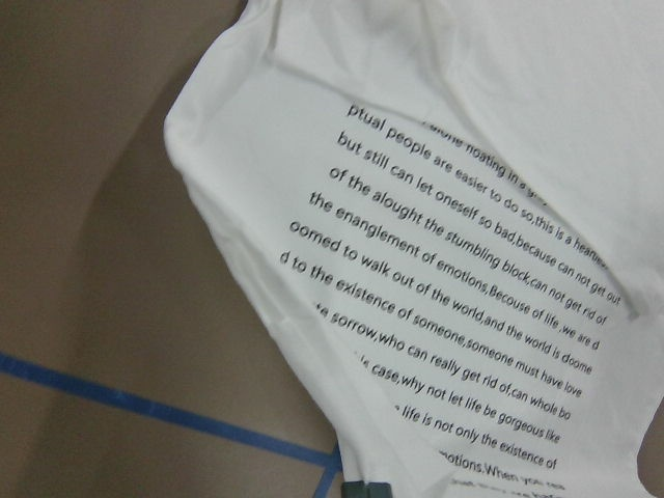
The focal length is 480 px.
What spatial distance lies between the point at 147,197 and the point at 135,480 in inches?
6.86

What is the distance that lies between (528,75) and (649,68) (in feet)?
0.483

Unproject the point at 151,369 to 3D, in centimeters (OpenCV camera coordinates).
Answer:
(-11.2, 7.3, 29.9)

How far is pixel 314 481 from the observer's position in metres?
0.335

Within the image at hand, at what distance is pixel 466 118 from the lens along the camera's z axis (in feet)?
1.156

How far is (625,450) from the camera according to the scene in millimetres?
436

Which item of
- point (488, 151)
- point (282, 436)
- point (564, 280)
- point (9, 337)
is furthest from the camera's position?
point (564, 280)

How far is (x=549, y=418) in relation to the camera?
0.398 meters

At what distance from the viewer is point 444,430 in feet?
1.186

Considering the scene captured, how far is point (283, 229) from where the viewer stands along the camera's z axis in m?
0.310

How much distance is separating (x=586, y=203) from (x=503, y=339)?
5.35 inches

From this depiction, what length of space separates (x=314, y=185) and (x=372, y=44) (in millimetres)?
105

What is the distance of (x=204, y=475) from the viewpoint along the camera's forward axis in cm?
31.1

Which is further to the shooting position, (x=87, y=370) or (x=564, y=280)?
(x=564, y=280)

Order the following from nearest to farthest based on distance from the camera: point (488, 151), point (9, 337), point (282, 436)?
point (9, 337) < point (282, 436) < point (488, 151)

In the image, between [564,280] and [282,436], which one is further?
[564,280]

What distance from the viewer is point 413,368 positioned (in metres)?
0.348

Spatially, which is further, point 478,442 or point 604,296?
point 604,296

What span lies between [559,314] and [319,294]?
21.2 cm

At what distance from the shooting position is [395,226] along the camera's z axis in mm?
338

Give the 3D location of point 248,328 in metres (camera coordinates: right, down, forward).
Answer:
(-0.055, 0.050, 0.317)

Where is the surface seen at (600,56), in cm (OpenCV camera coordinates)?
(22.4, -16.4, 40.2)

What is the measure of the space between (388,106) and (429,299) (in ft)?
0.458
